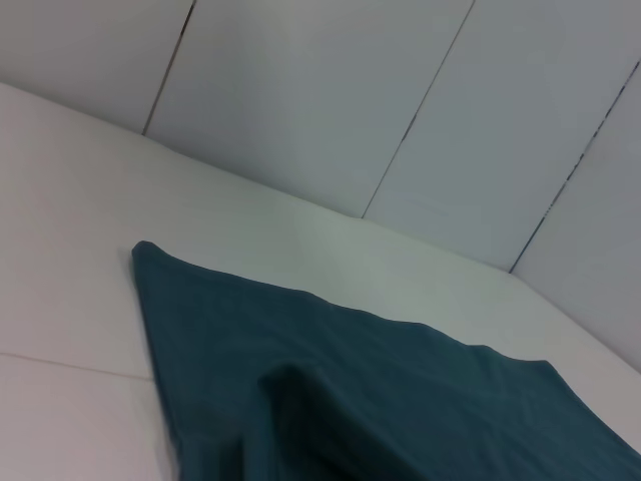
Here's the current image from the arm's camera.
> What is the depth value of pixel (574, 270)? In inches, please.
It's roughly 46.1 in from the lens.
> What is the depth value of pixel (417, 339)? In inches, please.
It's roughly 25.6 in from the lens.
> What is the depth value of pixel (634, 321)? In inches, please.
It's roughly 41.4 in from the lens.
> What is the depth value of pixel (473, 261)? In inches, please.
It's roughly 48.0 in from the lens.
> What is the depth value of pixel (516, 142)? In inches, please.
It's roughly 44.9 in from the lens.
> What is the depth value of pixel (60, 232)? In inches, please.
It's roughly 19.7 in from the lens.
